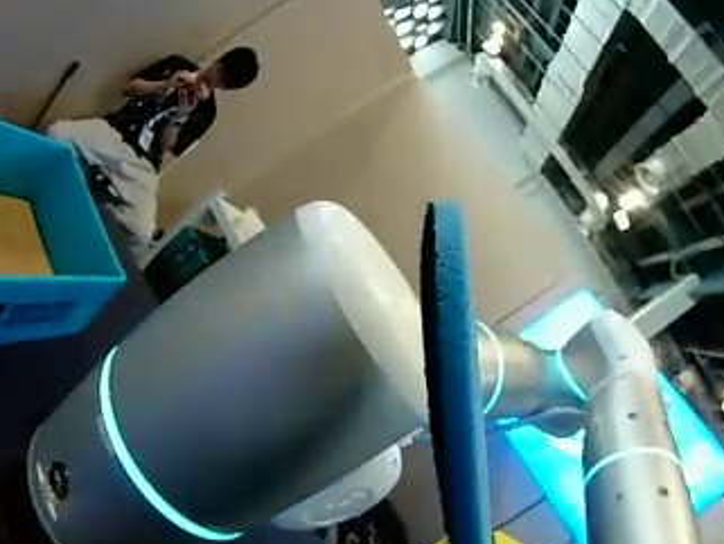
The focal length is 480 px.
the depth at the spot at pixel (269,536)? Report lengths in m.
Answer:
About 0.80 m.
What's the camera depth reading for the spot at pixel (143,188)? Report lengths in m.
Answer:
About 1.93 m.
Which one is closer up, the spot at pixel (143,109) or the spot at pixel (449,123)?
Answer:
The spot at pixel (143,109).
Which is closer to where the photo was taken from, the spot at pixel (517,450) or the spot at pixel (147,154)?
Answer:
The spot at pixel (517,450).
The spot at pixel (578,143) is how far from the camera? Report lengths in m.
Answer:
About 6.50 m.
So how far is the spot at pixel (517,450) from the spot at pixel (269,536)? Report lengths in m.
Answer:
About 1.19 m.
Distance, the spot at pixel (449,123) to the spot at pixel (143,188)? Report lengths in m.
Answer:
About 1.64 m.
